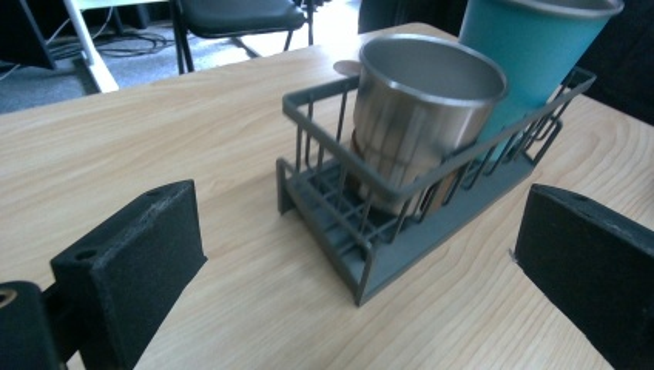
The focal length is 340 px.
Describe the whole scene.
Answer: A dark wire rack holding a shiny metal cup and a teal cup stands on a light wood-grain table. Two dark gripper fingers reach in from the left and right edges of the view. Behind the table are a dark chair, a light-coloured leg of some furniture, and cables on a grey floor.
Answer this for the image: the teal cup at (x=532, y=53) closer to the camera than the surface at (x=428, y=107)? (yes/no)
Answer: no
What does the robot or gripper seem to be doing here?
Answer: The open gripper seems to be approaching a rack on the table, perhaps to pick up something in it or the rack itself.
